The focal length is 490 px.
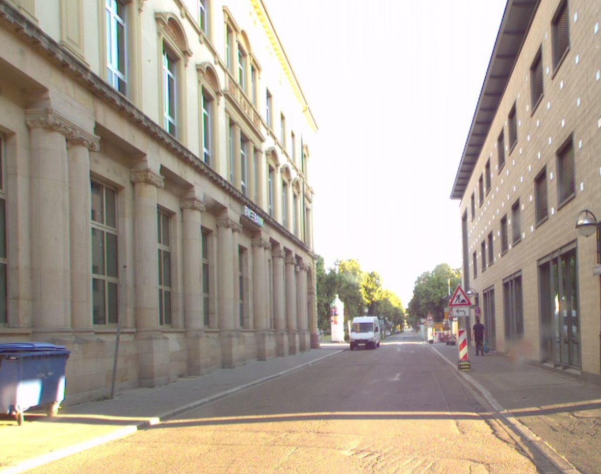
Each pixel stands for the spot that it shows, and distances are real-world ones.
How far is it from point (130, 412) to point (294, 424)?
12.5 feet

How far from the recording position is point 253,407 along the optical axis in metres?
10.2

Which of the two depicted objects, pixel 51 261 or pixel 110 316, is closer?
pixel 51 261

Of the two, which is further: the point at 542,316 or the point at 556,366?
the point at 542,316

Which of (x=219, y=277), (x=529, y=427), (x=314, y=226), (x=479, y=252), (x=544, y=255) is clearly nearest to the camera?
(x=529, y=427)

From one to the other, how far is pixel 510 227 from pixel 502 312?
4.04 meters

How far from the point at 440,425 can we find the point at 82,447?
527 centimetres

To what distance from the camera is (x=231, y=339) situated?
20080 millimetres

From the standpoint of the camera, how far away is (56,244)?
11415 mm

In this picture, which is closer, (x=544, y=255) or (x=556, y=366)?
(x=556, y=366)

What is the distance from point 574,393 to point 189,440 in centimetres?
703

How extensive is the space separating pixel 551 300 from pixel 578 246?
107 inches

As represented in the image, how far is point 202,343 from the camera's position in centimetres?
1734

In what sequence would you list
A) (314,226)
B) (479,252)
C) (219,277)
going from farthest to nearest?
1. (314,226)
2. (479,252)
3. (219,277)

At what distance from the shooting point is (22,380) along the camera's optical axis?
903 cm

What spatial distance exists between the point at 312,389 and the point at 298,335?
18.6 meters

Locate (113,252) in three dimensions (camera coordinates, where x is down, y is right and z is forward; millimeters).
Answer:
(522, -4908, 14802)

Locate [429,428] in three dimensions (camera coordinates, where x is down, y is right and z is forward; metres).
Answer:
(2.87, 1.95, 7.04)

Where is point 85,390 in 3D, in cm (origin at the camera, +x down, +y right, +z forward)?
(332, -455, 1139)

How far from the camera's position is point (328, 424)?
301 inches

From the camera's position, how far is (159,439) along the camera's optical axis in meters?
7.72

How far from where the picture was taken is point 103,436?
8.12 m

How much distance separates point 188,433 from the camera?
26.0 feet
